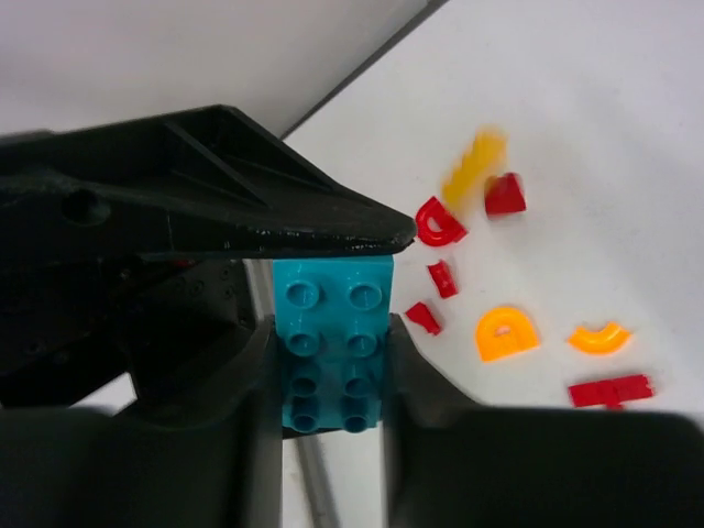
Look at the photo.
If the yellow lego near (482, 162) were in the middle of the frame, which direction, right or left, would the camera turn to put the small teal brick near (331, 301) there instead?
left
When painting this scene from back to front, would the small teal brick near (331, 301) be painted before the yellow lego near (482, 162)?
no
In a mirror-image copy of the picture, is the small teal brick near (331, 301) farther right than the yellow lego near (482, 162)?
yes
